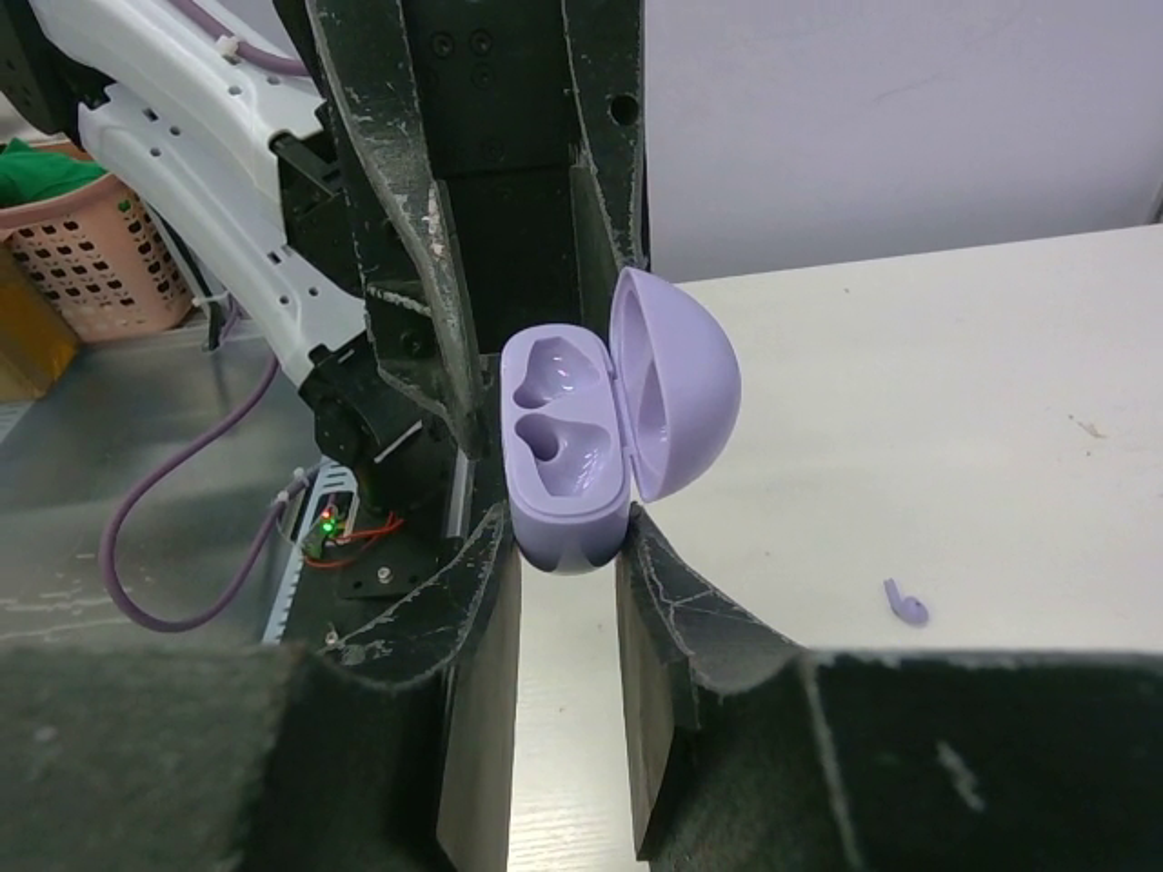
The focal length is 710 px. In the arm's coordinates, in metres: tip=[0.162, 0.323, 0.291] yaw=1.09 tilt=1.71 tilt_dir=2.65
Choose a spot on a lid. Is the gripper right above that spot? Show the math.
Lid: pixel (676, 367)
Where the gripper would land: (572, 518)
Error right in the image ~ 0.021 m
Error up in the image ~ -0.012 m, ignoring height (the point only appears above the landing spot because of the viewpoint)
Image right, in the arm's axes = (cos(yaw), sin(yaw)) = (cos(1.09), sin(1.09)) = (0.462, 0.887)
Image up, in the arm's axes = (-sin(yaw), cos(yaw)) = (-0.887, 0.462)
Move = error right * image right + error up * image up = 0.021 * (0.462, 0.887) + (-0.012) * (-0.887, 0.462) = (0.020, 0.013) m
Target = tip + move = (0.162, 0.323) + (0.020, 0.013) = (0.182, 0.336) m
Distance to move = sqrt(0.020**2 + 0.013**2) = 0.024 m
Lined up (within 0.02 m)? 0.024 >= 0.02, so no
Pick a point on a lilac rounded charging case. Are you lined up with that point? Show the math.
Lilac rounded charging case: pixel (644, 409)
Where the gripper would land: (572, 518)
Error right in the image ~ 0.015 m
Error up in the image ~ -0.008 m, ignoring height (the point only appears above the landing spot because of the viewpoint)
Image right, in the arm's axes = (cos(yaw), sin(yaw)) = (cos(1.09), sin(1.09)) = (0.462, 0.887)
Image up, in the arm's axes = (-sin(yaw), cos(yaw)) = (-0.887, 0.462)
Move = error right * image right + error up * image up = 0.015 * (0.462, 0.887) + (-0.008) * (-0.887, 0.462) = (0.014, 0.010) m
Target = tip + move = (0.162, 0.323) + (0.014, 0.010) = (0.176, 0.333) m
Distance to move = sqrt(0.014**2 + 0.010**2) = 0.017 m
Lined up (within 0.02 m)? 0.017 < 0.02, so yes
